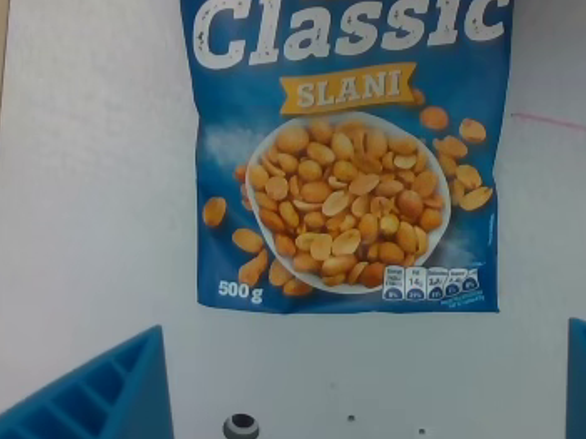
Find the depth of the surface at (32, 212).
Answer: About 471mm.
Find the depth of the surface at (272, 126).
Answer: About 421mm.
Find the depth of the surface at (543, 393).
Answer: About 490mm.
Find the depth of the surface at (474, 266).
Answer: About 442mm.
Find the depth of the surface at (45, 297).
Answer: About 486mm.
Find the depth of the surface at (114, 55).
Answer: About 441mm.
